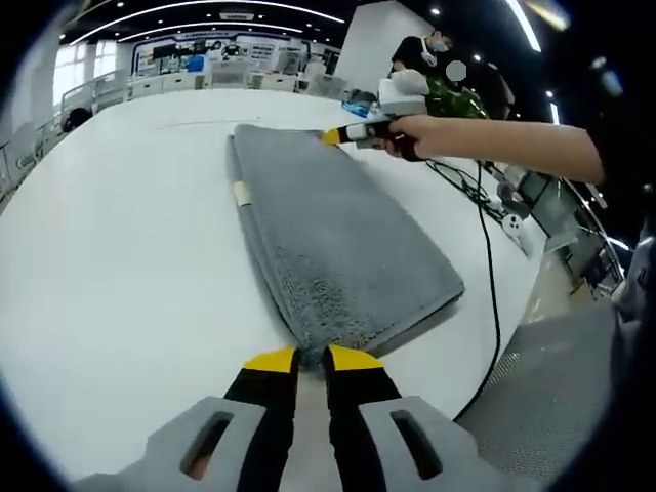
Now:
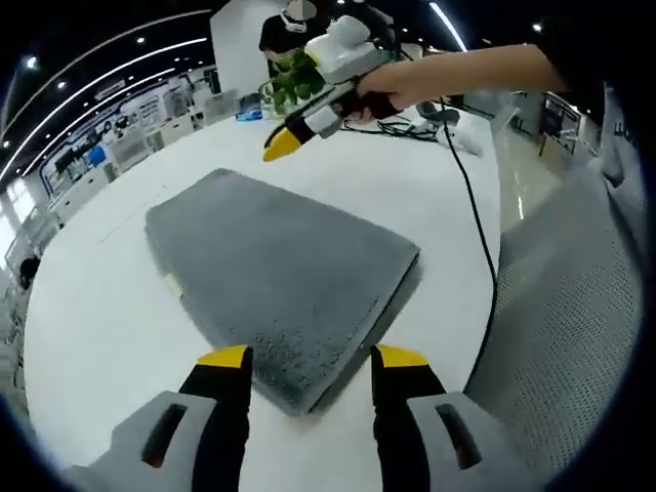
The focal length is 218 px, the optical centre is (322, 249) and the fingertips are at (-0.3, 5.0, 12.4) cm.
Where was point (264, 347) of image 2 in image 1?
[318, 291]
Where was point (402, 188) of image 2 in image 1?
[464, 239]
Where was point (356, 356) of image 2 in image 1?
[388, 342]
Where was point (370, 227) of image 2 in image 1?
[432, 248]
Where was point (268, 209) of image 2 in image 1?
[349, 185]
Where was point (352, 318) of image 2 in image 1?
[400, 308]
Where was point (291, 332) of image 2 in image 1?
[350, 291]
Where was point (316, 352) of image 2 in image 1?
[362, 320]
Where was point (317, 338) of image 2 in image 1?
[367, 309]
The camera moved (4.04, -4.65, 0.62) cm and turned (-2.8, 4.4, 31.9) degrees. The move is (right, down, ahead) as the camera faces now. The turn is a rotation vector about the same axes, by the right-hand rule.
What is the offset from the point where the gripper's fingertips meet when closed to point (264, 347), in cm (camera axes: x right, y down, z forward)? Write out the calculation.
In image 1: (318, 291)
Lens distortion: too large to triangulate
Depth by eye ≈ 13.7 cm
Right of the camera ≈ -4.0 cm
Down from the camera ≈ 6.8 cm
Offset = (right, down, depth) - fingertips = (-4.0, 6.8, 13.7) - (-0.3, 5.0, 12.4) = (-3.7, 1.8, 1.3) cm
Is that point where the fingertips would close? maybe
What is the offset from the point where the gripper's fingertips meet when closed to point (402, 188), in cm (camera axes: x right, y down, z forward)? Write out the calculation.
In image 1: (464, 239)
Lens distortion: too large to triangulate
Depth by eye ≈ 29.9 cm
Right of the camera ≈ 11.8 cm
Down from the camera ≈ -9.2 cm
Offset = (right, down, depth) - fingertips = (11.8, -9.2, 29.9) - (-0.3, 5.0, 12.4) = (12.1, -14.2, 17.5) cm
Is that point where the fingertips would close? no
